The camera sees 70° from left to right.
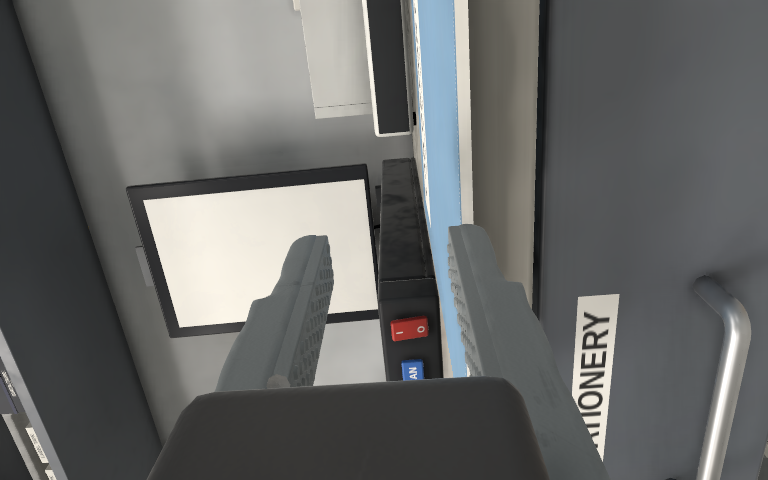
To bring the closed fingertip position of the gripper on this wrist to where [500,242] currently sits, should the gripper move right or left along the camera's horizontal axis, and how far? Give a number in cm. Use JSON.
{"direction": "right", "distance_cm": 4.6}

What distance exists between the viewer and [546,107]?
0.21 m

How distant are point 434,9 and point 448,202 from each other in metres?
0.08

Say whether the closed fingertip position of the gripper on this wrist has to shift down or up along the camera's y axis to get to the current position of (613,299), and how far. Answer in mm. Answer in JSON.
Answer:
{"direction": "down", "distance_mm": 22}

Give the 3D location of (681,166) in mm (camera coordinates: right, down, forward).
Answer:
(118, -29, 217)

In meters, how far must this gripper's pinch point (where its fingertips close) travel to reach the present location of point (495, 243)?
0.07

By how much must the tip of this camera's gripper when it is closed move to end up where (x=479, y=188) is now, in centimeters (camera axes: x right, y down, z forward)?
(3.6, -2.5, 4.5)

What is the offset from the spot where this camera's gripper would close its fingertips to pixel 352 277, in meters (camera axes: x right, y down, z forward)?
(-0.052, 0.056, 0.706)

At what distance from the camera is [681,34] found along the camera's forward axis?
0.645 feet

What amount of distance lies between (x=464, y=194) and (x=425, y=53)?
5.83 inches

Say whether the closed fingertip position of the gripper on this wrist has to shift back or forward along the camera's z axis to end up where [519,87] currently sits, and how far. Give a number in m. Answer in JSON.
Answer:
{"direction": "forward", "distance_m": 0.029}

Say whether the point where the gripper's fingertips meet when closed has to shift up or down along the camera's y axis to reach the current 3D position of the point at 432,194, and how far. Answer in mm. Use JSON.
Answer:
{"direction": "up", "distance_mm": 33}

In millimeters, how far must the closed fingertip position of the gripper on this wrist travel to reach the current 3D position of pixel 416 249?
351

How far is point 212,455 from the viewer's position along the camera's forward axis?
4.3 cm

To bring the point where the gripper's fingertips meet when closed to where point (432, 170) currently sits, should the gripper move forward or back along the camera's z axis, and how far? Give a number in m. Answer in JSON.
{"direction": "forward", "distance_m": 0.149}

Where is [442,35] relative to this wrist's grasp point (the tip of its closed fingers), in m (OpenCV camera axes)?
(0.019, -0.076, 0.021)

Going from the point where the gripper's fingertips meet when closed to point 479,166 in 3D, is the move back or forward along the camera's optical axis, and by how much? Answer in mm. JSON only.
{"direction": "forward", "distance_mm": 41}

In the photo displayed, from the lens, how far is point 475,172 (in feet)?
0.69

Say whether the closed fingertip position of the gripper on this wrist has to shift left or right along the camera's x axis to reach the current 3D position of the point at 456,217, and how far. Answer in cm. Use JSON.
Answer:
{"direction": "right", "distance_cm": 2.4}

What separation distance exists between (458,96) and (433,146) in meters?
0.13
